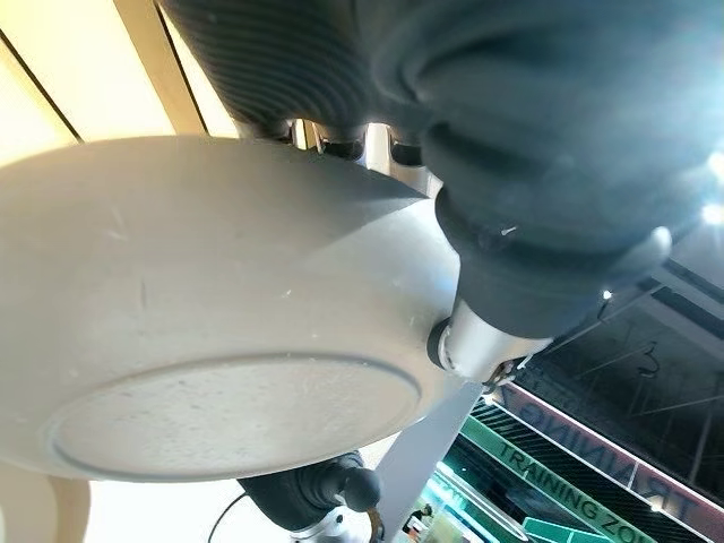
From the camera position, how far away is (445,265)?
0.322 feet

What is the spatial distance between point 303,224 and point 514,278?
4.6 centimetres

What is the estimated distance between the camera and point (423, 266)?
0.309ft

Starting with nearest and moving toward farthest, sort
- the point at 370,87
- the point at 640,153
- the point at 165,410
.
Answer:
the point at 640,153, the point at 370,87, the point at 165,410

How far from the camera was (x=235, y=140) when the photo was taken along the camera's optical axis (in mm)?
79

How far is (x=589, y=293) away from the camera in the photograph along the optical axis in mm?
63

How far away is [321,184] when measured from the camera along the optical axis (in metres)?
0.084

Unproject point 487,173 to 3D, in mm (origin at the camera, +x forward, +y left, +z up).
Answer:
(51, -17, 17)

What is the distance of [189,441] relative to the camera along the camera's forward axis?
13.8 cm

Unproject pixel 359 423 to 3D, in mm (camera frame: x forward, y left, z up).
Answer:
(161, 5, -60)

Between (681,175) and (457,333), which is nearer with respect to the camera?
(681,175)

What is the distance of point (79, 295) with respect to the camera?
0.072 m

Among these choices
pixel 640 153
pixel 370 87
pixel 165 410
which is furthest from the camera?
pixel 165 410

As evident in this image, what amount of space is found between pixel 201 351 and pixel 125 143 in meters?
0.047

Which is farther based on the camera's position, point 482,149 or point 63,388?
point 63,388

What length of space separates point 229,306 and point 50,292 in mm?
34

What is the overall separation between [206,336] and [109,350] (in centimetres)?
2.1

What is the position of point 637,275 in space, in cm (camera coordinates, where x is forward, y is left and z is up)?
(6.1, -4.6, 0.3)

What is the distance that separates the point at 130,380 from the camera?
0.087m

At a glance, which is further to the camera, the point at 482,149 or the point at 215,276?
the point at 215,276

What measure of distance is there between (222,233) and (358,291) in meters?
0.033

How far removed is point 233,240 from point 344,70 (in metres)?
0.040

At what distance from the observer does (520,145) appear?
0.153 ft
